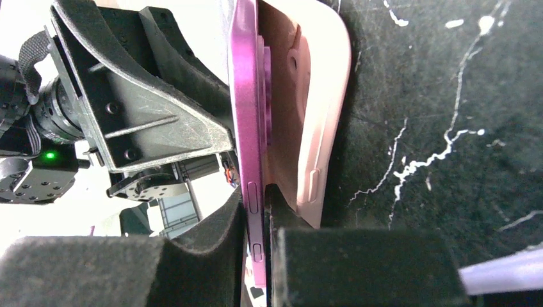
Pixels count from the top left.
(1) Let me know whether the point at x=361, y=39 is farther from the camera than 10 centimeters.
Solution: No
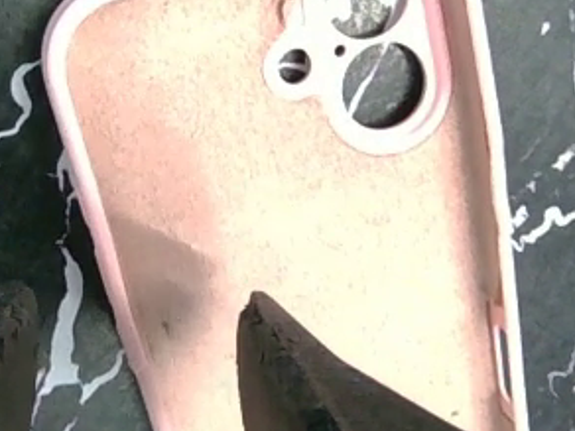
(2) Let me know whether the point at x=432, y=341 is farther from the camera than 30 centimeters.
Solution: No
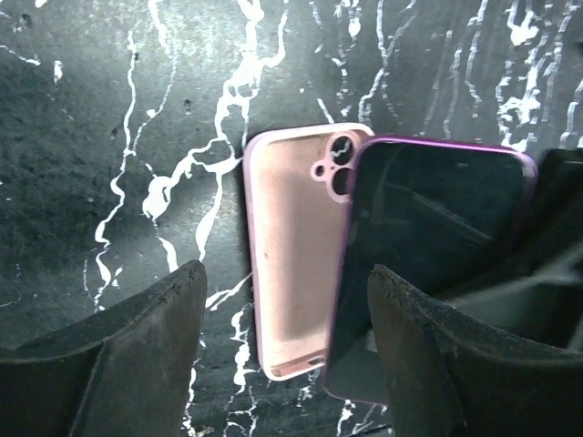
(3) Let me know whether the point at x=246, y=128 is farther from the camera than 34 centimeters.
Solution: No
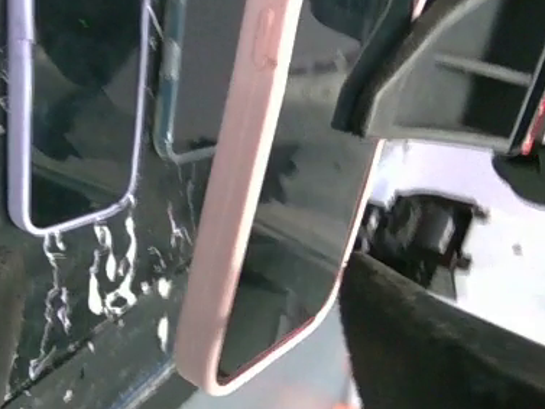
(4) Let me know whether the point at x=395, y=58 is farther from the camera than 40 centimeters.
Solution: No
